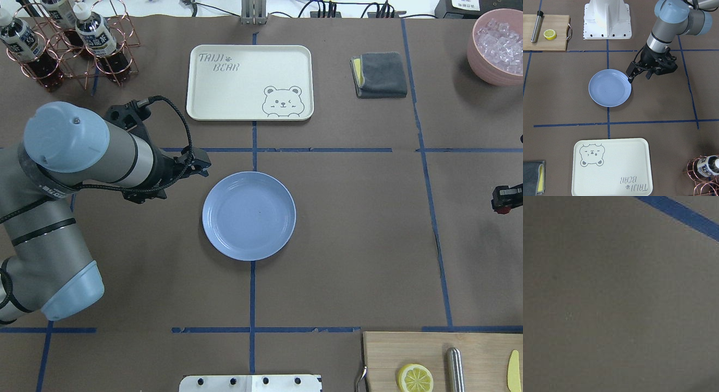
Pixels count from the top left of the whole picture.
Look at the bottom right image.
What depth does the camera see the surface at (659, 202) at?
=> 11 inches
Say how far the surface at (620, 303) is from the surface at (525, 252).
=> 2 inches
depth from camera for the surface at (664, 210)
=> 11 inches
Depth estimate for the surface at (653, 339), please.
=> 11 inches
